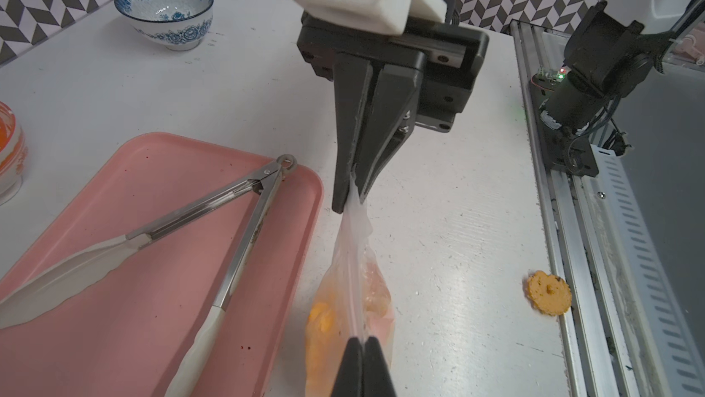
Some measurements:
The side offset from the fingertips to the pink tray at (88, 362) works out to 19 cm to the left.
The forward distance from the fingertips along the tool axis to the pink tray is 7 cm.
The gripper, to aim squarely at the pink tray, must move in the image down.
